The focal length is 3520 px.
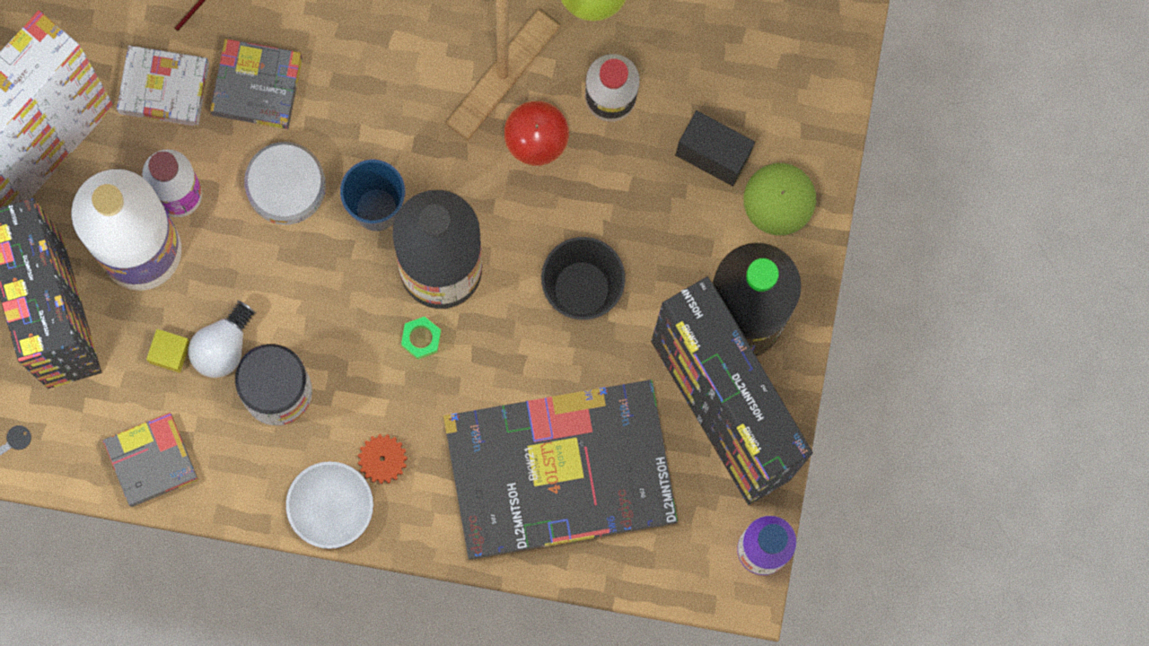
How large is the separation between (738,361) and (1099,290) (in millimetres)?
1213

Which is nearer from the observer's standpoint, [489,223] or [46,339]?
[46,339]

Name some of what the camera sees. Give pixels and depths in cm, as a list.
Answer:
- bottle [127,229]: 348.5 cm
- bowl [329,504]: 371.2 cm

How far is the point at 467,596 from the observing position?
4474mm

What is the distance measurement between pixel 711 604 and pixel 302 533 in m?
0.437

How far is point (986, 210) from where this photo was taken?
14.944 feet

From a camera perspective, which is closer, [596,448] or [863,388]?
[596,448]

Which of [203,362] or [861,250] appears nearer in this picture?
[203,362]

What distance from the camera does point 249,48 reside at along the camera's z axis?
375.4 centimetres

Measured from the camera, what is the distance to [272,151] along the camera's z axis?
12.243ft

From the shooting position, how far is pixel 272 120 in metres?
3.743

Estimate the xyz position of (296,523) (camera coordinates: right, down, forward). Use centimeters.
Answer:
(-29.2, 21.1, 369.6)

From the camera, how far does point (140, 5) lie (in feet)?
12.424

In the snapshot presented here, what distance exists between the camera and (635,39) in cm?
379.1

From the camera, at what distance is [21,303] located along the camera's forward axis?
11.505ft

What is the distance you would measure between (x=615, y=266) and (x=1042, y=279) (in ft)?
3.328

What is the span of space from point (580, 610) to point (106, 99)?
1.088m

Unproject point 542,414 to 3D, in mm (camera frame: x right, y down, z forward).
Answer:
(-34, 97, 3706)
